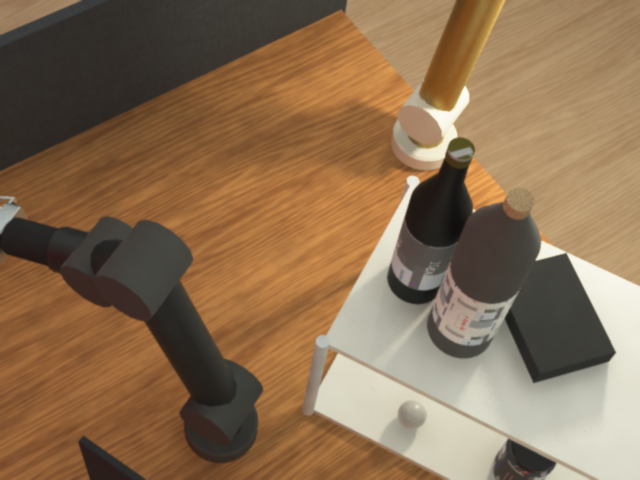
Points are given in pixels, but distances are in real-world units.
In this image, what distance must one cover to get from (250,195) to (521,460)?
0.621 m

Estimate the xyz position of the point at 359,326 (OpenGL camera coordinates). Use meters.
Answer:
(0.051, -0.112, -1.363)

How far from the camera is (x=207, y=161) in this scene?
1.760m

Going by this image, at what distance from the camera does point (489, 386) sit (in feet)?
4.386

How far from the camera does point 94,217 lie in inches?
66.36

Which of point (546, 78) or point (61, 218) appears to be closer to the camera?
point (61, 218)

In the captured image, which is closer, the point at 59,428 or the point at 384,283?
the point at 384,283

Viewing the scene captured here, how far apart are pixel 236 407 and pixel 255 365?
18.3 cm

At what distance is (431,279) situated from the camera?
132.9 centimetres

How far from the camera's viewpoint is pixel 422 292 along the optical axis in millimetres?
1358

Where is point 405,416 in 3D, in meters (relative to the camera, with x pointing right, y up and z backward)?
(0.123, -0.253, -1.510)

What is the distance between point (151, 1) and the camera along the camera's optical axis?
5.306ft

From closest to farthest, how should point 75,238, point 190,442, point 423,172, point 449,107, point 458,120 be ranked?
1. point 75,238
2. point 190,442
3. point 449,107
4. point 423,172
5. point 458,120

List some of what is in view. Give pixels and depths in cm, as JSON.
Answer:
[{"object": "ball", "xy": [412, 414], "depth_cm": 150.7}]

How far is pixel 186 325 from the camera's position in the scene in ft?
4.178

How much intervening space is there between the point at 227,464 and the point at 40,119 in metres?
0.625

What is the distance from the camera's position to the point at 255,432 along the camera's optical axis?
1494 mm

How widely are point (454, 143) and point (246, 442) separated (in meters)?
0.571
